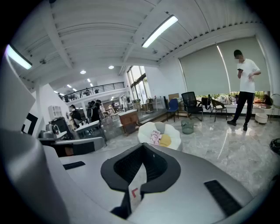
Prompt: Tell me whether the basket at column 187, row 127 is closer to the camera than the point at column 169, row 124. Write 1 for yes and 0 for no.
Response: 1

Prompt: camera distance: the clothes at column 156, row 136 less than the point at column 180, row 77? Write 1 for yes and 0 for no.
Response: 1

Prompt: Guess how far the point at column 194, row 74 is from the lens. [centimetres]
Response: 206.1 cm.

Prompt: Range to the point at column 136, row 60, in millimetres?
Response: 2379 mm.

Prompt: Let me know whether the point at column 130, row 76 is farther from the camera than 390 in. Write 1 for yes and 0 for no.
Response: 0

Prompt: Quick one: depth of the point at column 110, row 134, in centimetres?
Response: 214.3 cm.

